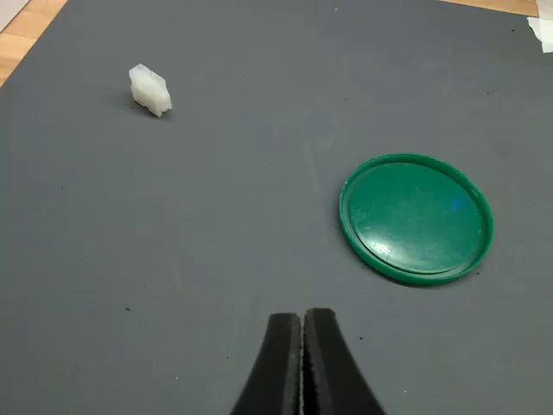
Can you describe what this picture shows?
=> A dark gripper points over a grey surface that holds a round green lid-like disc and a small whitish chunk, with bits of light wood showing at the top corners.
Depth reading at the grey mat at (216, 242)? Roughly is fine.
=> 285 millimetres
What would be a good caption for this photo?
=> A gripper above a green disc and a small white lump on a grey surface.
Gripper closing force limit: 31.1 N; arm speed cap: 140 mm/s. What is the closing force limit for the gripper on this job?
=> The gripper's closing force limit is 31.1 N.
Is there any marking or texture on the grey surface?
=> It is mostly plain, with a few tiny dark and light specks scattered across it.
